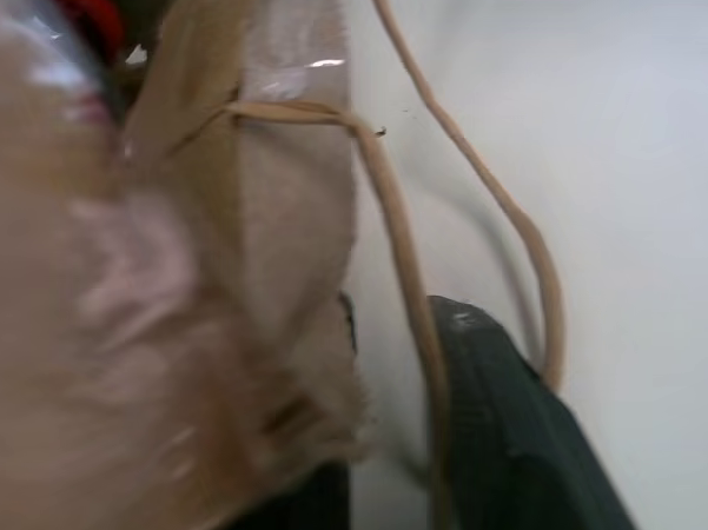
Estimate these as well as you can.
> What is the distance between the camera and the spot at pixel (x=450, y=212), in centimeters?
10.5 cm.
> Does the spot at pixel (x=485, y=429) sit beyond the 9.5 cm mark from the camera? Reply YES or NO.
NO.
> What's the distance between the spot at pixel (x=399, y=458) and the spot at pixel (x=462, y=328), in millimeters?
26 mm.
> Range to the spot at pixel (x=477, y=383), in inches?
2.6 in.
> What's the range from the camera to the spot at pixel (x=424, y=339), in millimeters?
74 mm.
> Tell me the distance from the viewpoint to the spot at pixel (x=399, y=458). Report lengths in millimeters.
80 mm.
